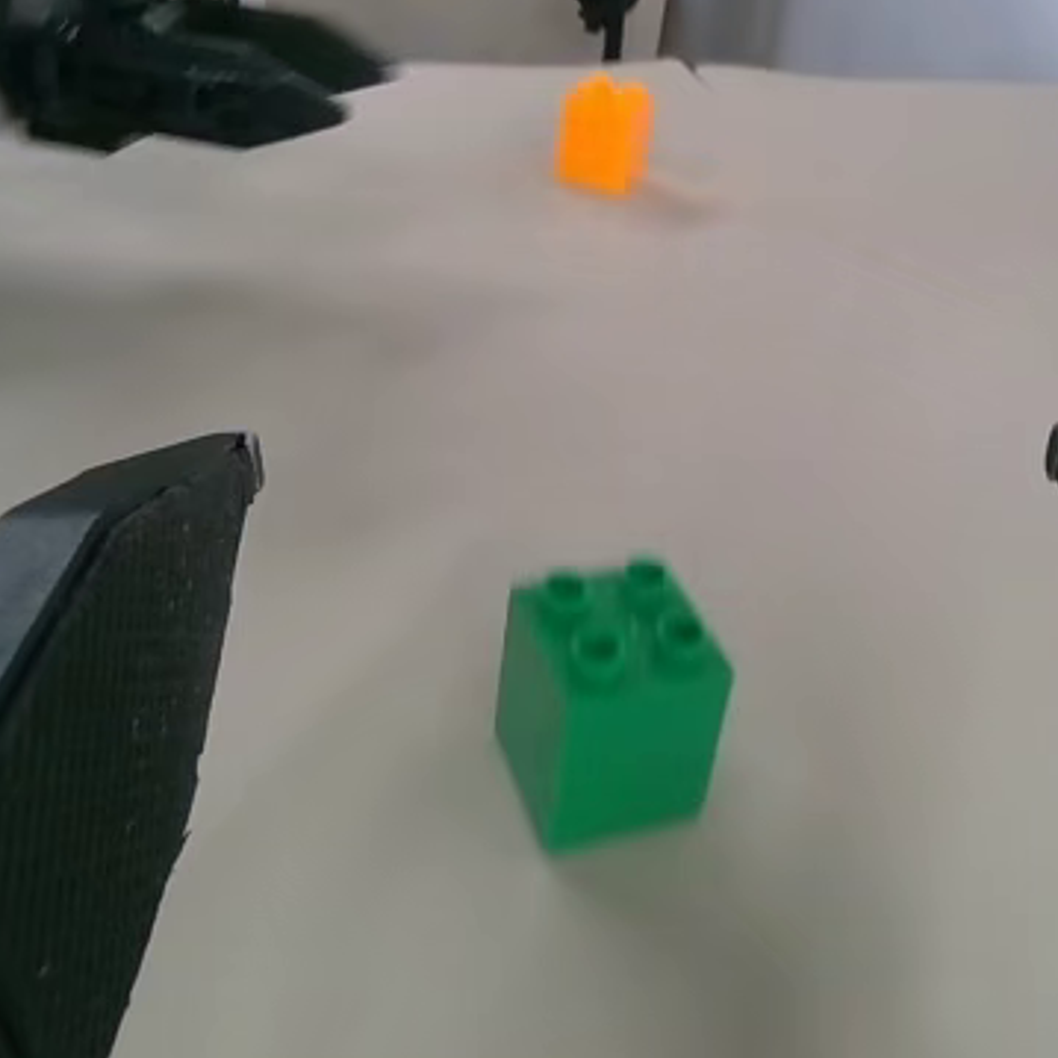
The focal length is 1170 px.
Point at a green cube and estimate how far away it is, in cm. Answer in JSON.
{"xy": [611, 702], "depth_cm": 19.3}
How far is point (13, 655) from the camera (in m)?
0.063
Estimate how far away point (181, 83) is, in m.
0.322
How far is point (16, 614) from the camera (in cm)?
6.6
